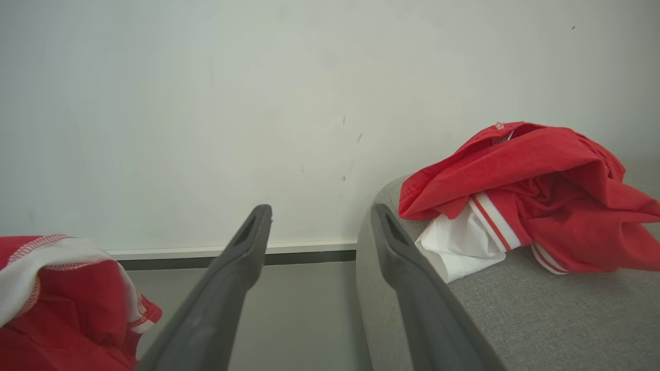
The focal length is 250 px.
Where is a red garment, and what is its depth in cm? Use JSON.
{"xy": [564, 163], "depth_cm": 16.5}
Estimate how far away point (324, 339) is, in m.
0.510
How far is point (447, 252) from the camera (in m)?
0.233
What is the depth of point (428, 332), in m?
0.061
